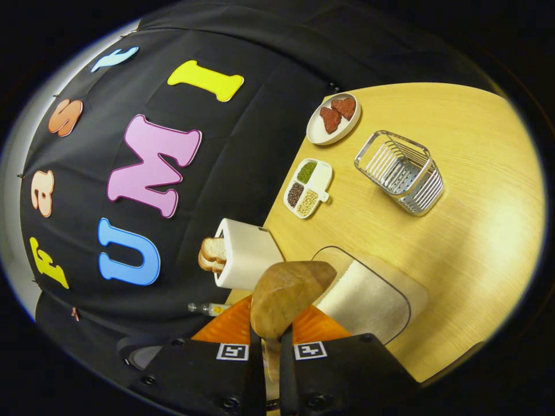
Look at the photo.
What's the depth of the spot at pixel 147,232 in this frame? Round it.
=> Close to 0.57 metres.
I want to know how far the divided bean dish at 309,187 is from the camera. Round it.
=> Depth: 0.47 metres.
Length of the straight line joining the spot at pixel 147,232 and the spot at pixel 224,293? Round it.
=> Roughly 0.47 metres.
